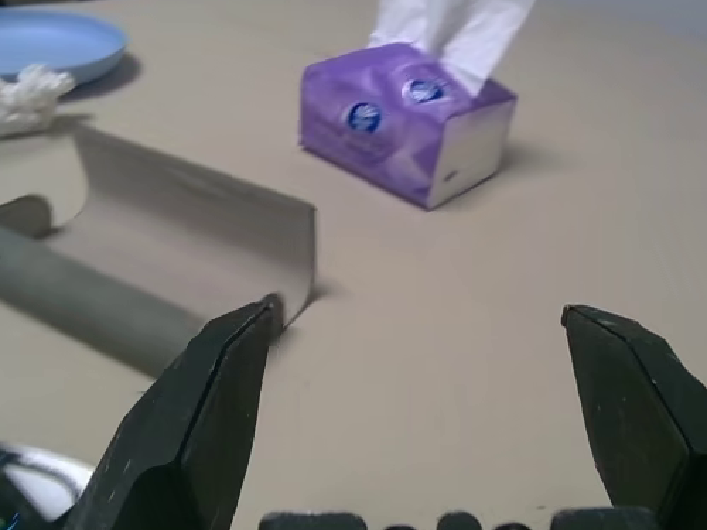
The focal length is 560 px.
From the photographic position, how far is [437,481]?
0.669 feet

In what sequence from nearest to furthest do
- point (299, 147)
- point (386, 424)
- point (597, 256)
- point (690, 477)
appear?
point (690, 477) → point (386, 424) → point (597, 256) → point (299, 147)

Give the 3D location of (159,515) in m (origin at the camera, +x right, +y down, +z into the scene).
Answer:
(-0.027, 0.035, 0.077)

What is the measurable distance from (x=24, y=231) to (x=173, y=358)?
0.132 m

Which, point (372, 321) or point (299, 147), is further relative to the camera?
point (299, 147)

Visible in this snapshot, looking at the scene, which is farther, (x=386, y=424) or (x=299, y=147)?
(x=299, y=147)

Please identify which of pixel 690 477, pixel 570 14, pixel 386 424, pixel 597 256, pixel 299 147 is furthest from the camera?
pixel 570 14

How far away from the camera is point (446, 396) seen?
0.239 m

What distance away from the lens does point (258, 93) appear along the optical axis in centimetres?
50.5

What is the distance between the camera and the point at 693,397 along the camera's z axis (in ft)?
0.280

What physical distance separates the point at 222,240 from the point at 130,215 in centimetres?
5.9

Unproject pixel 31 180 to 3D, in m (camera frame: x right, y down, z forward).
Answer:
(-0.199, -0.052, 0.347)

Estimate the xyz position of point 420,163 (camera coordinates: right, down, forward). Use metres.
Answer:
(0.042, -0.063, 0.349)

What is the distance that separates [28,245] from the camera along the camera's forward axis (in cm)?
25.2

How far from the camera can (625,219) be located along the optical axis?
0.385 meters

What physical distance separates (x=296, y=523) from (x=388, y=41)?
14.77 inches

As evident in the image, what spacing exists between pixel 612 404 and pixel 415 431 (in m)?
0.130

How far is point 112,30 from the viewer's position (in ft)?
1.778

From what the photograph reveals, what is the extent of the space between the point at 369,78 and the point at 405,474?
25.5cm

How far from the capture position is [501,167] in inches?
17.03

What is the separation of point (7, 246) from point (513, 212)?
0.962ft

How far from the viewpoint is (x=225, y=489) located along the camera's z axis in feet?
0.304

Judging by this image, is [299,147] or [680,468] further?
[299,147]
